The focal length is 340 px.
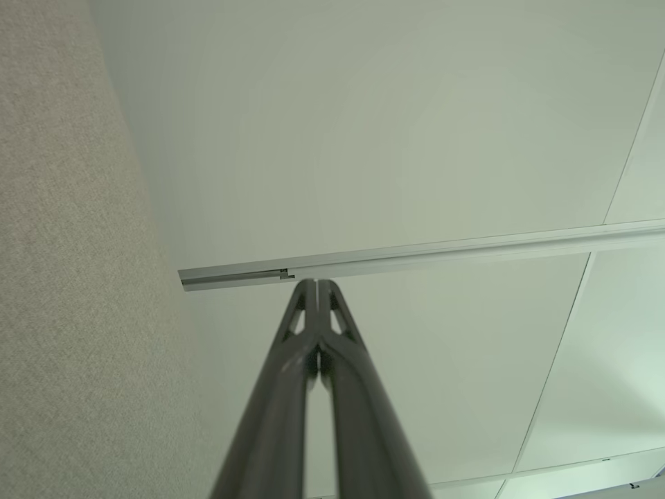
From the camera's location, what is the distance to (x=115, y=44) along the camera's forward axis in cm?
53.6

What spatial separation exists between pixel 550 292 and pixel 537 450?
785 millimetres

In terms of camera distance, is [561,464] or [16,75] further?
[561,464]

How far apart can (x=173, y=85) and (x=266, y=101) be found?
0.158 meters

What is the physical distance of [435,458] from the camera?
4.015ft

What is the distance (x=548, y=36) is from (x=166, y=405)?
80.7 cm

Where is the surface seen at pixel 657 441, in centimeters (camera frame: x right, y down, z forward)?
(133.4, 78.5, 131.9)

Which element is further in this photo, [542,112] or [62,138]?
[542,112]

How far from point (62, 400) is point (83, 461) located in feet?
0.150

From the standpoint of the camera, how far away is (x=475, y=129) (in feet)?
2.203

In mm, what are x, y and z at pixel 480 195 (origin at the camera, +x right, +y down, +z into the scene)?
(316, -114, 740)

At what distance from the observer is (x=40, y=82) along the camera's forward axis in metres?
0.221

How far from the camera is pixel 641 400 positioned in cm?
116.9

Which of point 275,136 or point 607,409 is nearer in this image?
point 275,136

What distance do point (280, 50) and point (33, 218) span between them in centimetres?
50.1

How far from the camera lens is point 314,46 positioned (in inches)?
22.78

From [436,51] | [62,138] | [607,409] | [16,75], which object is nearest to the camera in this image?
[16,75]

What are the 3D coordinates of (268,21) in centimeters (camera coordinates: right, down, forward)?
(-10.4, -36.8, 55.3)

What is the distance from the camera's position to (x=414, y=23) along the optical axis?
575 millimetres

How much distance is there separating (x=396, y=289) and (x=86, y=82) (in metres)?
0.713

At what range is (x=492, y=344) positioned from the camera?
37.93 inches

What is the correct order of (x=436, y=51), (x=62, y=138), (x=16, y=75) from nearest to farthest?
(x=16, y=75) → (x=62, y=138) → (x=436, y=51)

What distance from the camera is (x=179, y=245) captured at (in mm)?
719
